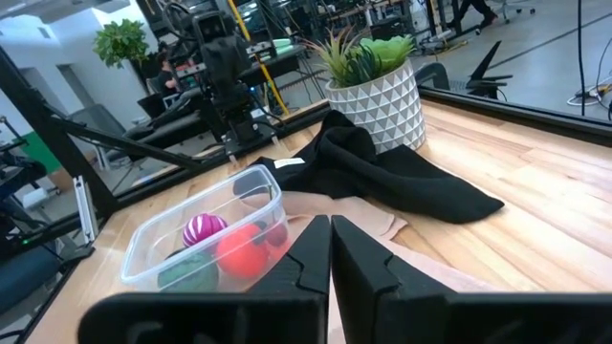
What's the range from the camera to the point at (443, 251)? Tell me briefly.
Depth: 29.0 cm.
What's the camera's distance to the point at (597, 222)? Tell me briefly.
I'd estimate 26.1 cm.
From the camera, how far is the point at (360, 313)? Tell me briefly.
The depth is 7.2 cm.
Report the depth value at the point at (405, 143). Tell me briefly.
Somewhere near 46.7 cm.
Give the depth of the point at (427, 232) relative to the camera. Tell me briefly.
Approximately 31.9 cm.
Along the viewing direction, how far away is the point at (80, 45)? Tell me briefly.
I'd say 389.9 cm.
